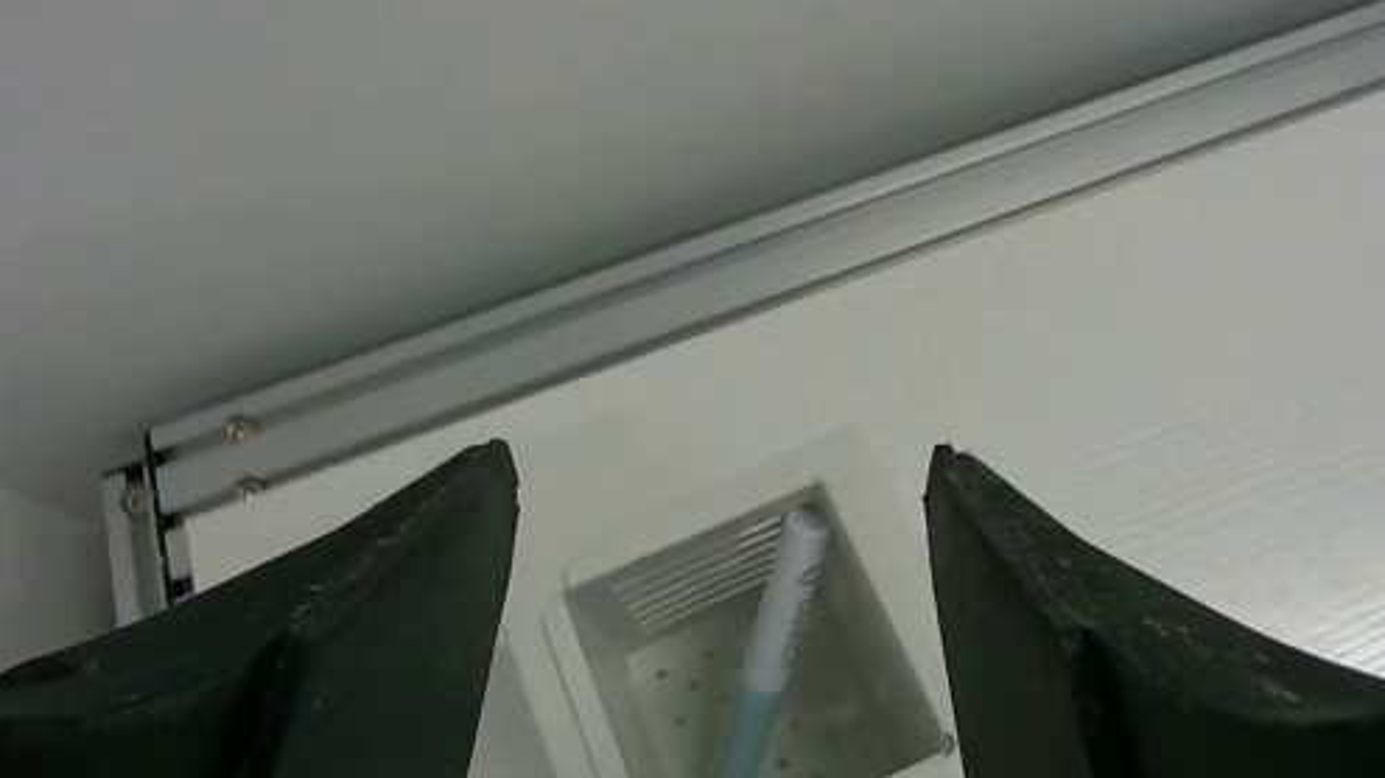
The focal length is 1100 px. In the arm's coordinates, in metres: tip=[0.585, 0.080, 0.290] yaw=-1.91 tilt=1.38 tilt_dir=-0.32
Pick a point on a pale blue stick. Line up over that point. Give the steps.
Pale blue stick: at (765, 684)
Spot straight below the gripper: (814, 747)
Error right in the picture: about -0.012 m
Error up in the picture: about 0.009 m
Picture right, in the arm's axes = (cos(yaw), sin(yaw)) = (cos(-1.91), sin(-1.91)) = (-0.333, -0.943)
Picture up, in the arm's axes = (-sin(yaw), cos(yaw)) = (0.943, -0.333)
Move = error right * picture right + error up * picture up = -0.012 * (-0.333, -0.943) + 0.009 * (0.943, -0.333) = (0.012, 0.008) m
Goal = tip + move = (0.585, 0.080) + (0.012, 0.008) = (0.597, 0.088) m
Distance to move = sqrt(0.012^2 + 0.008^2) = 0.014 m
Lined up already (within 0.02 m)? 0.014 < 0.02, so yes
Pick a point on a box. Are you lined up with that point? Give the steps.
Box: at (549, 653)
Spot straight below the gripper: (814, 747)
Error right in the picture: about -0.061 m
Error up in the picture: about 0.008 m
Picture right, in the arm's axes = (cos(yaw), sin(yaw)) = (cos(-1.91), sin(-1.91)) = (-0.333, -0.943)
Picture up, in the arm's axes = (-sin(yaw), cos(yaw)) = (0.943, -0.333)
Move = error right * picture right + error up * picture up = -0.061 * (-0.333, -0.943) + 0.008 * (0.943, -0.333) = (0.028, 0.055) m
Goal = tip + move = (0.585, 0.080) + (0.028, 0.055) = (0.613, 0.135) m
Distance to move = sqrt(0.028^2 + 0.055^2) = 0.062 m
Lined up (within 0.02 m)? 0.062 >= 0.02, so no
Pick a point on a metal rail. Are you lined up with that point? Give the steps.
Metal rail: at (983, 166)
Spot straight below the gripper: (814, 747)
Error right in the picture: about 0.083 m
Error up in the picture: about 0.256 m
Picture right, in the arm's axes = (cos(yaw), sin(yaw)) = (cos(-1.91), sin(-1.91)) = (-0.333, -0.943)
Picture up, in the arm's axes = (-sin(yaw), cos(yaw)) = (0.943, -0.333)
Move = error right * picture right + error up * picture up = 0.083 * (-0.333, -0.943) + 0.256 * (0.943, -0.333) = (0.214, -0.164) m
Goal = tip + move = (0.585, 0.080) + (0.214, -0.164) = (0.799, -0.084) m
Distance to move = sqrt(0.214^2 + (-0.164)^2) = 0.270 m
Lined up (within 0.02 m)? 0.270 >= 0.02, so no
